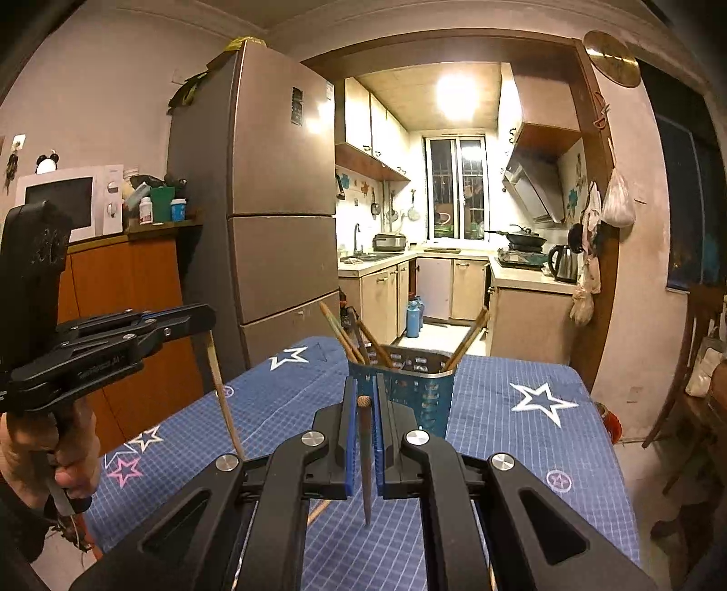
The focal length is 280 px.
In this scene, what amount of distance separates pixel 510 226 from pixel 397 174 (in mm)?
1407

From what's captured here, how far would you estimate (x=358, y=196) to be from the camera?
2750 mm

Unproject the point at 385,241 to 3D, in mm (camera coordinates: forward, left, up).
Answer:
(3064, -247, 754)

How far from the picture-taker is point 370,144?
196.3 centimetres

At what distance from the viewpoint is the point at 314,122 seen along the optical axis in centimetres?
97.4

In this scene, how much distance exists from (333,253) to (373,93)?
182.2 centimetres

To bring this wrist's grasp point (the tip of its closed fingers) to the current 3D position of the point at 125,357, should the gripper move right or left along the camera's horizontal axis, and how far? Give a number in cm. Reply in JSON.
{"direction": "left", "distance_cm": 12.1}

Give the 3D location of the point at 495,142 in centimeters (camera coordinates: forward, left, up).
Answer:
(260.9, -155.8, 197.2)

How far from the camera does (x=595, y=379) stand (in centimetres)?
97.2

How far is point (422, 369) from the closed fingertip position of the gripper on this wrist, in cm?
28.5

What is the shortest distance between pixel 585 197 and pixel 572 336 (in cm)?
79.5

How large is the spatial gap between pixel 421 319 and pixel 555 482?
8.954 feet

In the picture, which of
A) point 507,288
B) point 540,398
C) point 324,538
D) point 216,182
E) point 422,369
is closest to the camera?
point 324,538

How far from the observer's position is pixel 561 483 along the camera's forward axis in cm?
25.0

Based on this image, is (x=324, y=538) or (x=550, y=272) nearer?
(x=324, y=538)

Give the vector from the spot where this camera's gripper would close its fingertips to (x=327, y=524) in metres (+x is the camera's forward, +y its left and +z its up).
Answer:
(0.120, 0.041, -0.210)

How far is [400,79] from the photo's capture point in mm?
1685

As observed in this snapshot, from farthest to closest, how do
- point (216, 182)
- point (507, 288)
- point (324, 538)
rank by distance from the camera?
1. point (507, 288)
2. point (216, 182)
3. point (324, 538)

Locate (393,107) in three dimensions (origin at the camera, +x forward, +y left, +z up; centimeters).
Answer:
(226.2, -30.7, 200.8)

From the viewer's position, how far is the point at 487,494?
5.9cm

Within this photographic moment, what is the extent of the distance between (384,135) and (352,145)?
2.295 ft

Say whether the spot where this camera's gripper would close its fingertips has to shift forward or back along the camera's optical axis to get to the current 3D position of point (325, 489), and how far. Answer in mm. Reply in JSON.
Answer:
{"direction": "back", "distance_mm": 63}

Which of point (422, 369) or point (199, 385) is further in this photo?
point (199, 385)

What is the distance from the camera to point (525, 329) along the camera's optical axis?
1343 mm

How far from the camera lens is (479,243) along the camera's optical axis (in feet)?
10.09

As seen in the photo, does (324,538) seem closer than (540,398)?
Yes

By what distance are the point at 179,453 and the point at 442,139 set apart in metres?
3.70
